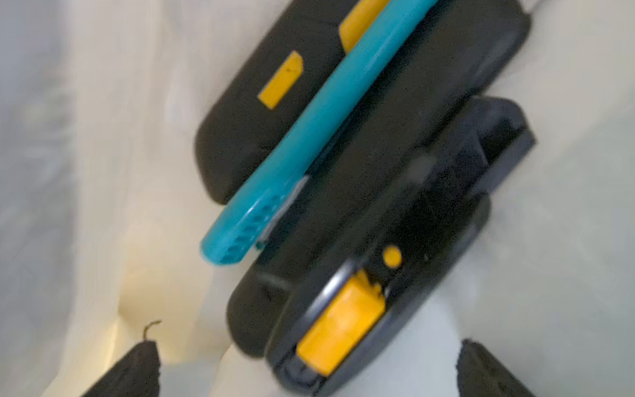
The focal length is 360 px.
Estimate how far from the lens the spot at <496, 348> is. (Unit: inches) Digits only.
5.3
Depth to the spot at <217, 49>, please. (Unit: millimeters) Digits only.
151
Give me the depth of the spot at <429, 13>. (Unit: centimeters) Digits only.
11.5
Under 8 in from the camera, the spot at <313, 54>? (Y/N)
Y.
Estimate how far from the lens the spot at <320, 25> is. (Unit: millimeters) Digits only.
127
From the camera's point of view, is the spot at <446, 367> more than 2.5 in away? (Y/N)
Y.
